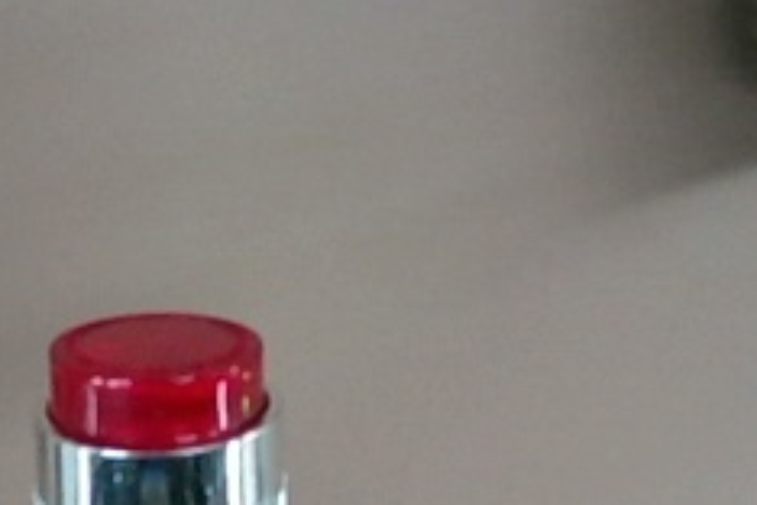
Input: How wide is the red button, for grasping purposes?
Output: ~2.4 centimetres.
